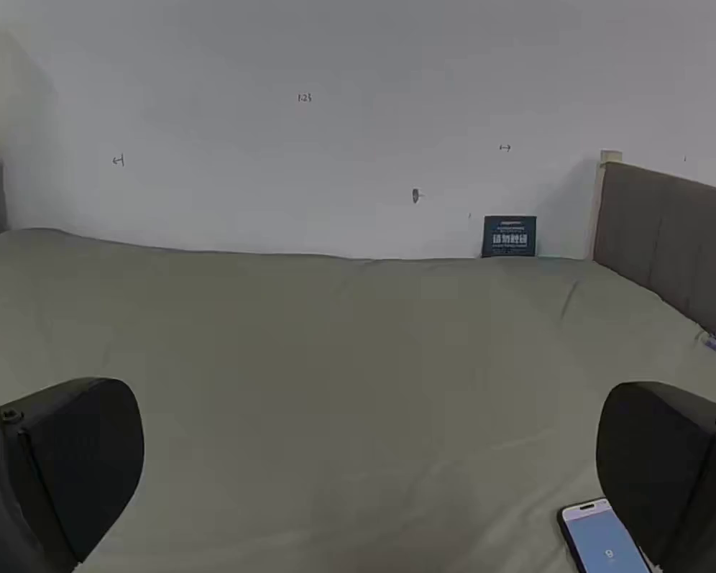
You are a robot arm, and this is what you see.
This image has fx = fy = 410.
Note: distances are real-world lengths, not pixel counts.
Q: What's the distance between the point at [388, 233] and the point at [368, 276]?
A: 22.4 cm.
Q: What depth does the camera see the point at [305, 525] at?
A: 40.6 cm.
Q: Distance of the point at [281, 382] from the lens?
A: 64.1 cm.
